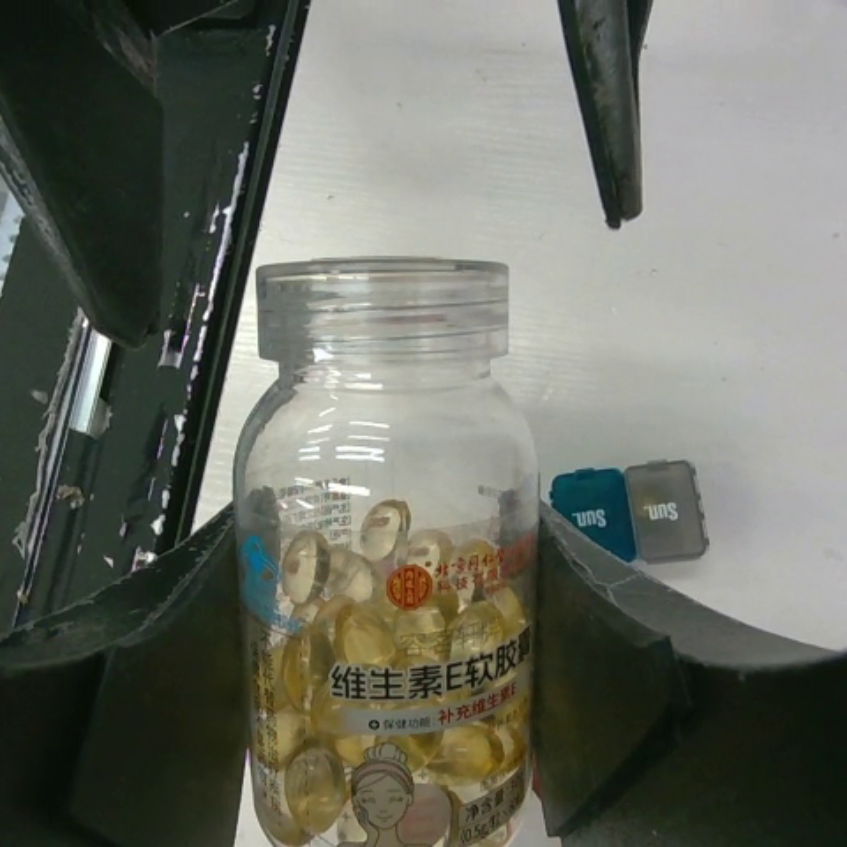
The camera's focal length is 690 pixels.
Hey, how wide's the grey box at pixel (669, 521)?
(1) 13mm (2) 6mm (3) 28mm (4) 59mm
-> 3
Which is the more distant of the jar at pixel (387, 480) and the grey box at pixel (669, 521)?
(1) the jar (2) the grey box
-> 2
